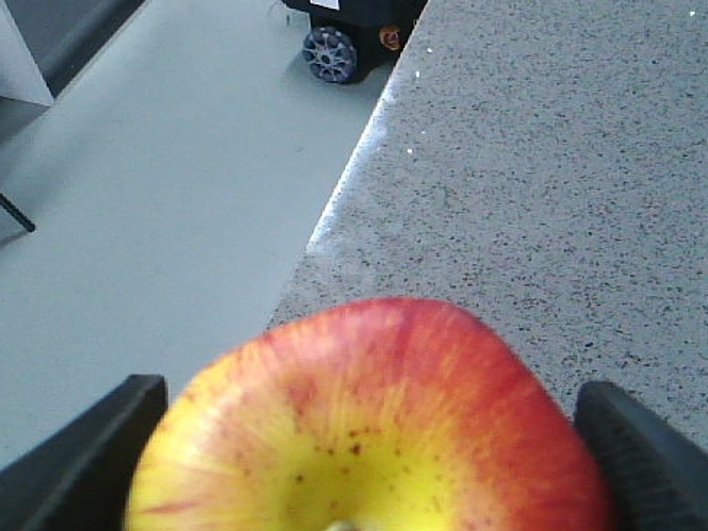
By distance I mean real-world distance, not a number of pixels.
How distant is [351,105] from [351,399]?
1.820 metres

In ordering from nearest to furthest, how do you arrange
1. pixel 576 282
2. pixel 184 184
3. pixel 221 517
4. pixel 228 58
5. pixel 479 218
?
pixel 221 517 → pixel 576 282 → pixel 479 218 → pixel 184 184 → pixel 228 58

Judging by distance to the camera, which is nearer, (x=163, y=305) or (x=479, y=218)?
(x=479, y=218)

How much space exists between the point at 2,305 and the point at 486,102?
51.26 inches

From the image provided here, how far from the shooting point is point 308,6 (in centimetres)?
182.9

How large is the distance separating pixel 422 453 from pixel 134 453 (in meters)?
0.041

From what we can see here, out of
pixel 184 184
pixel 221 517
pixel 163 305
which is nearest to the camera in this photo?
pixel 221 517

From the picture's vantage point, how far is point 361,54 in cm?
190.7

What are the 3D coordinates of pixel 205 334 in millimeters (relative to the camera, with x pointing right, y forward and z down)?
(-297, 1446, 138)

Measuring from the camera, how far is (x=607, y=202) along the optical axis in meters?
0.470

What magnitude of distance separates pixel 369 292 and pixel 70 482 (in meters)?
0.355

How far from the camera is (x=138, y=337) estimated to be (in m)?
1.451

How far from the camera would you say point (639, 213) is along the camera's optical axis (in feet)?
1.517

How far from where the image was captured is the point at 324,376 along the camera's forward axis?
99 millimetres

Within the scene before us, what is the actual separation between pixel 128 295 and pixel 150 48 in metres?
0.883

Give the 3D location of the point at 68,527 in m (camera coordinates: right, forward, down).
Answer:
(-0.033, 0.084, 0.030)

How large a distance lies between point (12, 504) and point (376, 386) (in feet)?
0.148

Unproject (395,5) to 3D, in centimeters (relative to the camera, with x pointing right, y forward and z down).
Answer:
(10.2, 177.0, -64.8)

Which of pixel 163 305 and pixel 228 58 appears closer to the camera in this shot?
pixel 163 305

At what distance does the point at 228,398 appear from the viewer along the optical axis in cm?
9.9

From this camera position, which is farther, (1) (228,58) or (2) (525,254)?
(1) (228,58)

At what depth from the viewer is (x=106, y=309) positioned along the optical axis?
149.9cm

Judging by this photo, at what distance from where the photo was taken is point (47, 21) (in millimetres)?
1883
